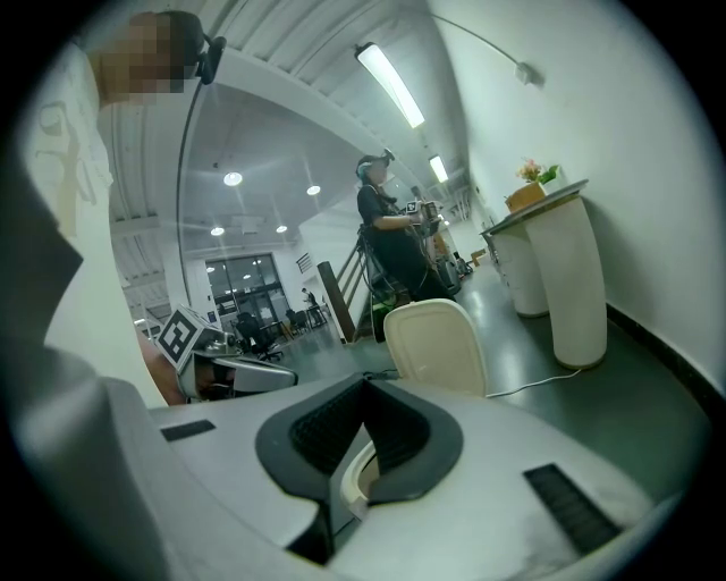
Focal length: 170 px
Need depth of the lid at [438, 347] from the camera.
1.0 feet
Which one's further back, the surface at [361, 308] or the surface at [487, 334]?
The surface at [361, 308]
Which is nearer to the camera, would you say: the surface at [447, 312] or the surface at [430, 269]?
The surface at [447, 312]
